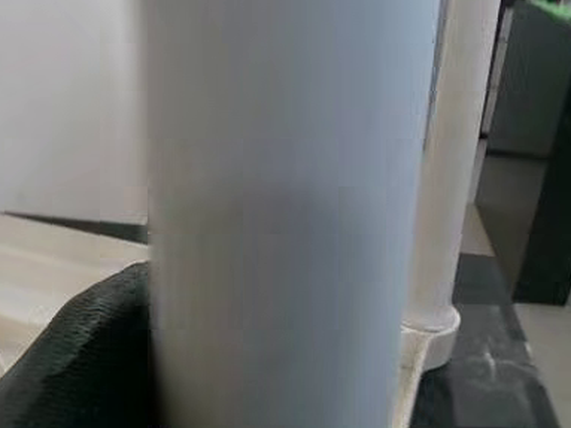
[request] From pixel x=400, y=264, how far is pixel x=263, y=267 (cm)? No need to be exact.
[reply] 2 centimeters
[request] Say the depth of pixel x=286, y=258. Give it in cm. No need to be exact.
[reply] 6 centimeters
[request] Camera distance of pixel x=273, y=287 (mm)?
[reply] 61 millimeters
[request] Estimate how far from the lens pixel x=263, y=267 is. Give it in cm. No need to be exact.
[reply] 6 centimeters
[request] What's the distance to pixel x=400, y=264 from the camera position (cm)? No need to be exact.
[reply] 7 centimeters
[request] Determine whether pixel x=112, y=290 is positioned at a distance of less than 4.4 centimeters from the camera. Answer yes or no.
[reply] No
